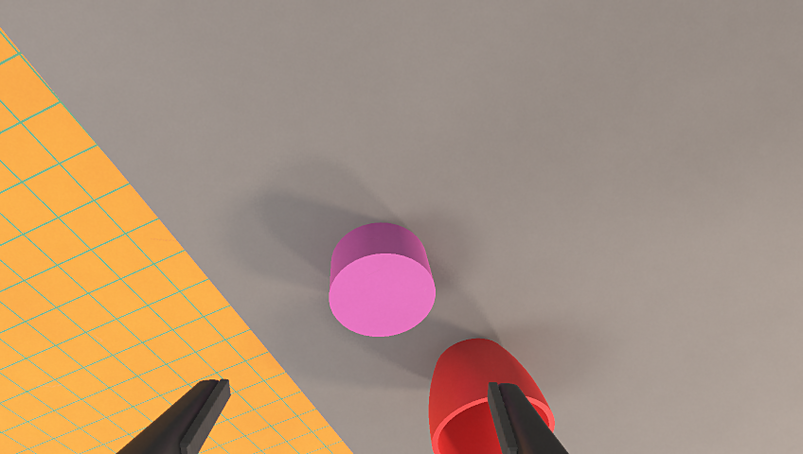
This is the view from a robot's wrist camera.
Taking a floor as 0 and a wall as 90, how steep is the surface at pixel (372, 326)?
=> 0 degrees
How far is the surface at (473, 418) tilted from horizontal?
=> 75 degrees
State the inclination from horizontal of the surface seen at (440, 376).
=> 76 degrees
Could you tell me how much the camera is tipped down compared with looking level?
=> 59 degrees
